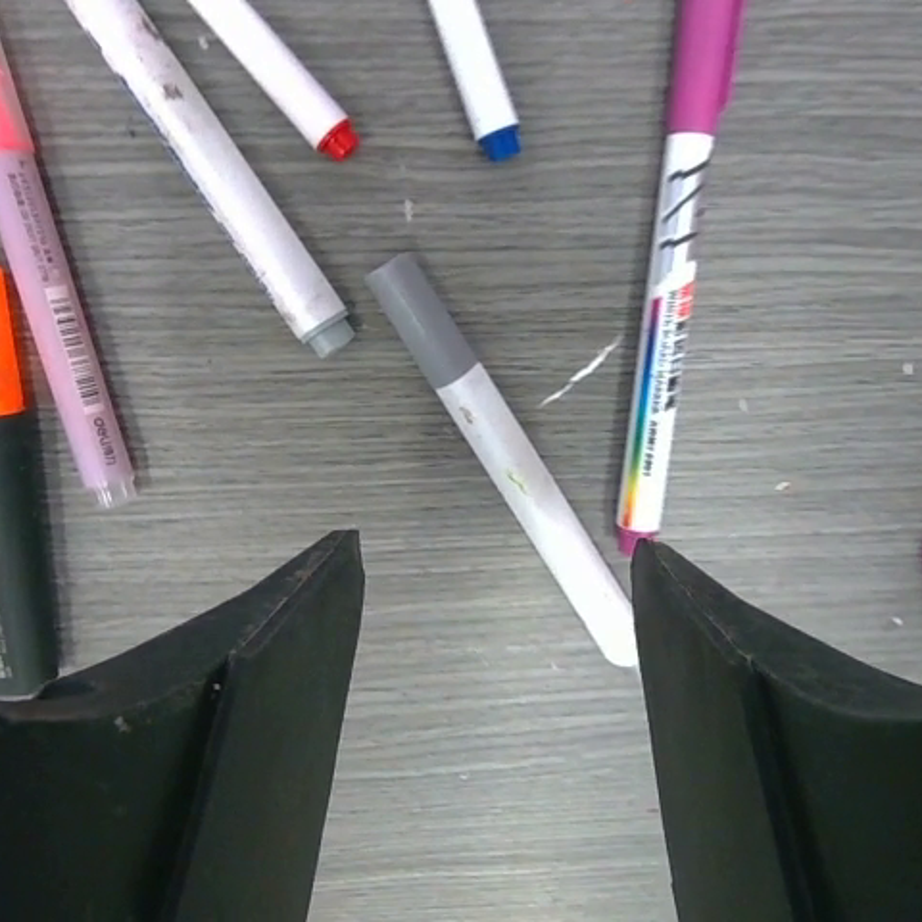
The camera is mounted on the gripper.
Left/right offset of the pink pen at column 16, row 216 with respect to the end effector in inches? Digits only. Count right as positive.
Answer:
-4.1
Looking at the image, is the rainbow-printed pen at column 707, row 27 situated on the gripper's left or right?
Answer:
right
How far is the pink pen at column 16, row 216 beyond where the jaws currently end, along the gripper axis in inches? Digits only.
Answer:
2.4
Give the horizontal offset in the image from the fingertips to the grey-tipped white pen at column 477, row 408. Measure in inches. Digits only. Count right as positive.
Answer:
-0.2
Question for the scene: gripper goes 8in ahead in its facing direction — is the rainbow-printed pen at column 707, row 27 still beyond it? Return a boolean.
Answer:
False
